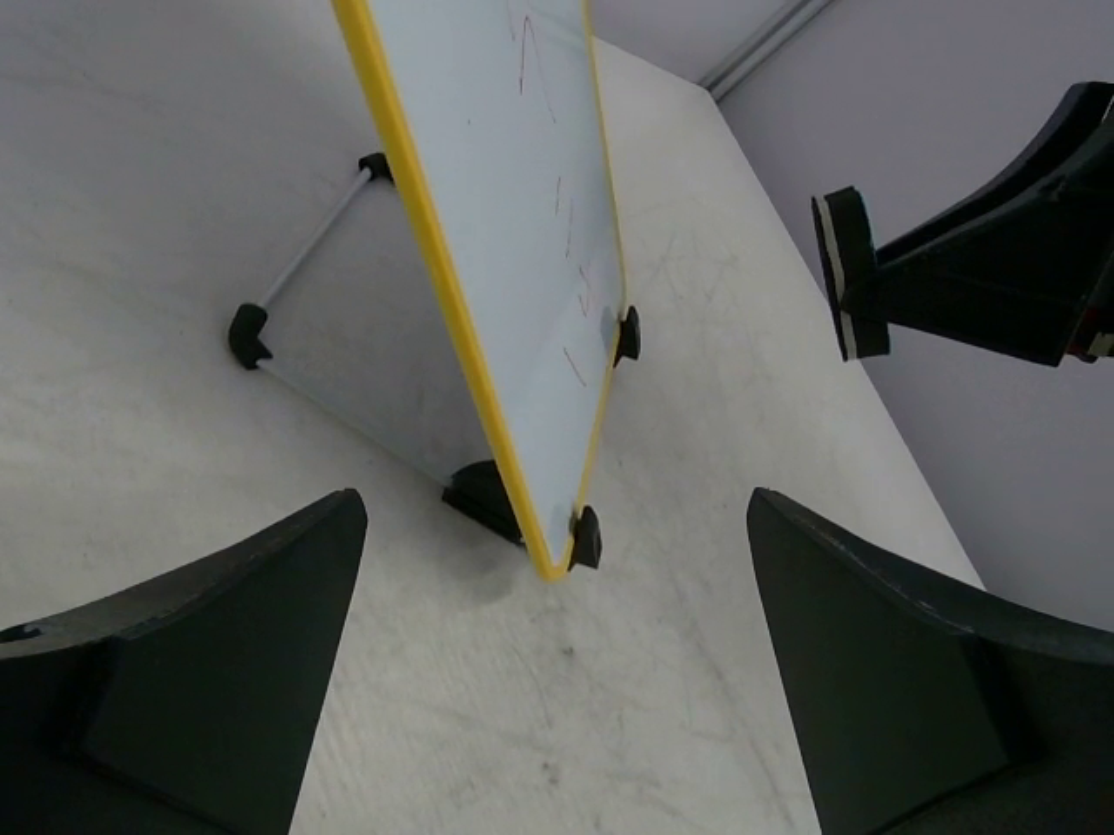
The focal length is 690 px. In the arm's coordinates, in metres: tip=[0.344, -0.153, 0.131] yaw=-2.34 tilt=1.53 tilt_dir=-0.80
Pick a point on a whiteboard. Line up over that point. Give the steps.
Whiteboard: pixel (481, 91)
Where the gripper would land: (318, 648)
Error right in the image ≈ -0.036 m (measured parallel to the ground, though from here the point appears right of the landing spot)
Error up in the image ≈ 0.115 m
Image right, in the arm's axes = (cos(yaw), sin(yaw)) = (cos(-2.34), sin(-2.34)) = (-0.696, -0.718)
Image up, in the arm's axes = (-sin(yaw), cos(yaw)) = (0.718, -0.696)
Move = error right × image right + error up × image up = -0.036 × (-0.696, -0.718) + 0.115 × (0.718, -0.696) = (0.108, -0.054) m
Target = tip + move = (0.344, -0.153) + (0.108, -0.054) = (0.452, -0.207) m
Length of the move = √(0.108² + (-0.054)²) = 0.121 m
Lined up before moving (within 0.02 m)? 0.121 ≥ 0.02, so no
